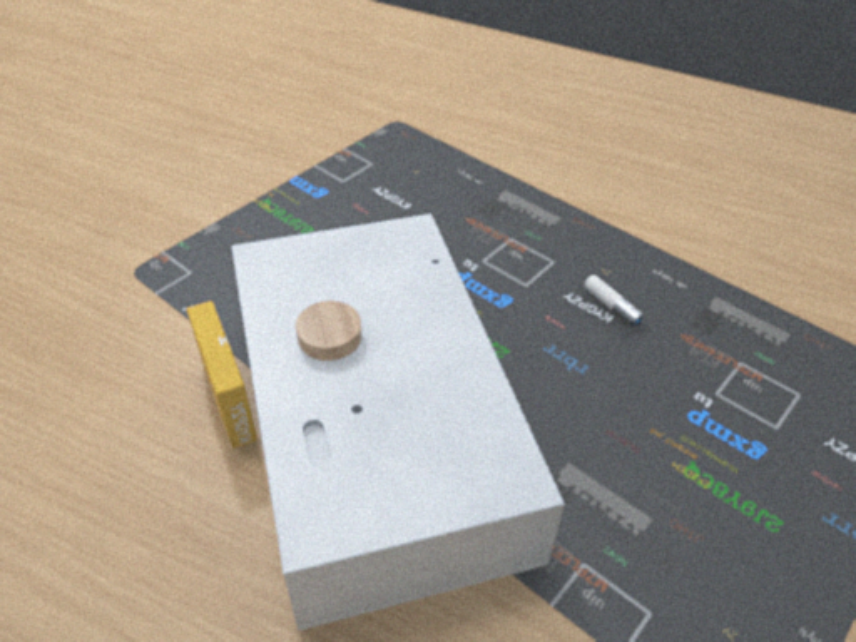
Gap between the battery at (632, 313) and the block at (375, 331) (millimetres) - 97 mm
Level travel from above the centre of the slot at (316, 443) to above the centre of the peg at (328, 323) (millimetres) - 67 mm
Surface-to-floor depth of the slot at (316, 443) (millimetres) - 5 mm
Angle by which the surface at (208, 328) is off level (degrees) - 0°
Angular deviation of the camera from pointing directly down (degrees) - 44°
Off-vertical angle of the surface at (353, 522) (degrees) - 90°
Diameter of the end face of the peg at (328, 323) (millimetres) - 34 mm
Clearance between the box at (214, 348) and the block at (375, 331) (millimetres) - 5 mm
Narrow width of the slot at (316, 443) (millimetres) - 10 mm
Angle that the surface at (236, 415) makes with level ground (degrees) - 90°
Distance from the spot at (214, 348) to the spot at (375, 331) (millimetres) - 85 mm
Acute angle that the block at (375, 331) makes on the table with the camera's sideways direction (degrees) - 74°
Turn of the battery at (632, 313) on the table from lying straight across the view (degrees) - 55°
